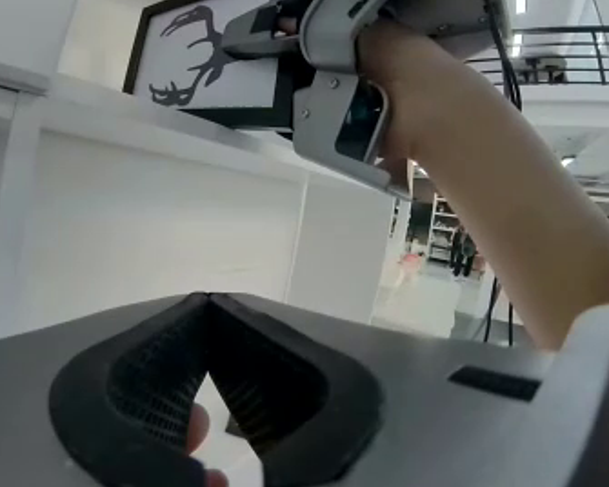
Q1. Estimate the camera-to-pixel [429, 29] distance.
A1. 140 mm

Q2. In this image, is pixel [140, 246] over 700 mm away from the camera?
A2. nope

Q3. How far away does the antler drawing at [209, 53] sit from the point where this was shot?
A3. 191 mm

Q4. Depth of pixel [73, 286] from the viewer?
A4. 319 mm

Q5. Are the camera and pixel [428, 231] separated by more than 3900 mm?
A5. yep

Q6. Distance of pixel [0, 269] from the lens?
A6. 89 mm

